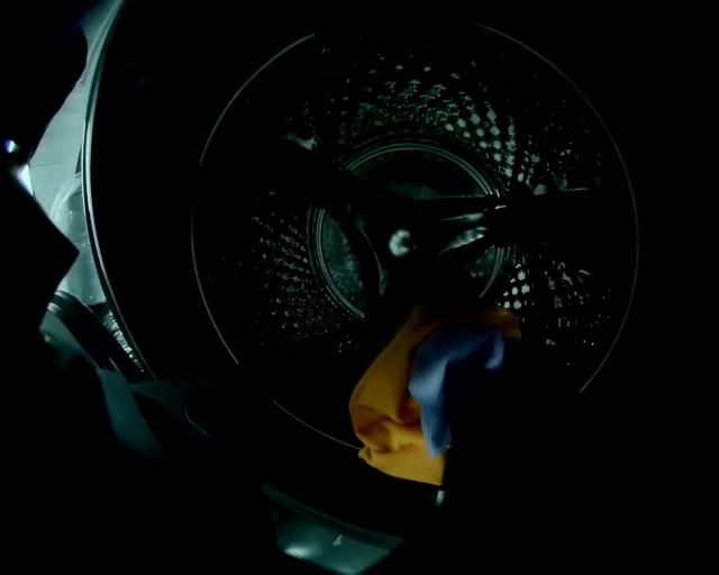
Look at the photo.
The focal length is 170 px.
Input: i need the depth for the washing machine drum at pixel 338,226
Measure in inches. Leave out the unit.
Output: 17.5
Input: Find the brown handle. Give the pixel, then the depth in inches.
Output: Brown handle not found
